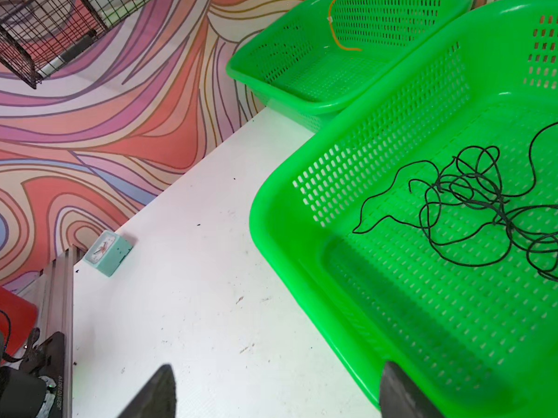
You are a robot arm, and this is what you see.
Input: Which of point <483, 216> or point <486, 112> is the shorter distance from the camera? Answer in a sentence.
Output: It's point <483, 216>.
Input: How much depth separates point <146, 401> from point <379, 278>? (Unit: inches) Answer in a sentence.
Output: That's about 9.0 inches.
Input: So which is further, point <418, 281> or point <475, 398>? Answer in a sentence.
Output: Point <418, 281> is farther.
